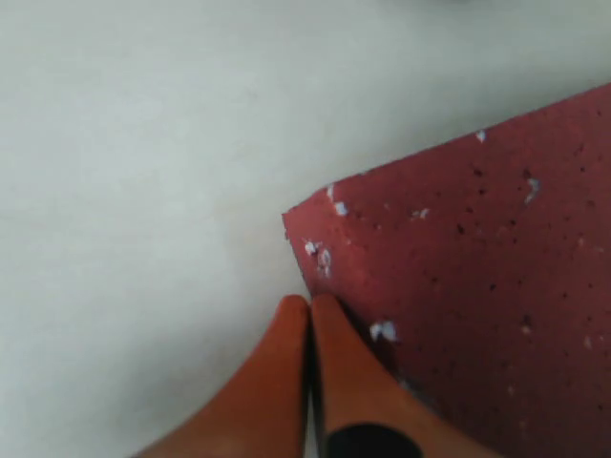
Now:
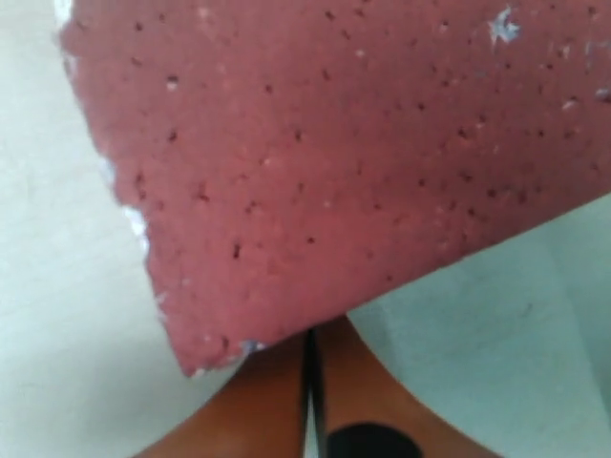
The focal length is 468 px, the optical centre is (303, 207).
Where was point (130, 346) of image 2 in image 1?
out of view
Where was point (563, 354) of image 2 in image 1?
out of view
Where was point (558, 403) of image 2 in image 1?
out of view
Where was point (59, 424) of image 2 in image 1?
out of view
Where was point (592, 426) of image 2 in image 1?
out of view
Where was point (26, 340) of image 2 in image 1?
out of view
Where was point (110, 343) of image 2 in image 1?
out of view
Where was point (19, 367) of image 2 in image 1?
out of view
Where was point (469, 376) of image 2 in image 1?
out of view
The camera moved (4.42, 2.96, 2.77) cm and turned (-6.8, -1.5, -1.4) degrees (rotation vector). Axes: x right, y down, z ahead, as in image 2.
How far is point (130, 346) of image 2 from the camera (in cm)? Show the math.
Same point in image 1: out of view, so can't triangulate
Estimated depth ≈ 11.7 cm
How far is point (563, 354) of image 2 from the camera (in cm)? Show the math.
Same point in image 1: out of view, so can't triangulate
Estimated depth ≈ 14.7 cm
